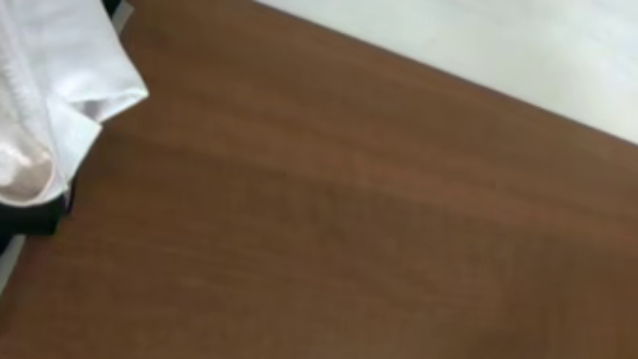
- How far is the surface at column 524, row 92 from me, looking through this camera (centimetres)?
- It's 64.0 centimetres away.
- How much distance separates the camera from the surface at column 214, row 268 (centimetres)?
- Depth: 45.0 centimetres.
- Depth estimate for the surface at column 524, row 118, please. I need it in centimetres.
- Looks like 64.6 centimetres.
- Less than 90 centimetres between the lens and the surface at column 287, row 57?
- Yes.
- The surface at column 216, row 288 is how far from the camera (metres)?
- Its depth is about 0.445 metres.
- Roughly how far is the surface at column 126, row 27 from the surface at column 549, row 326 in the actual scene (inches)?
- Estimated: 17.9 inches.
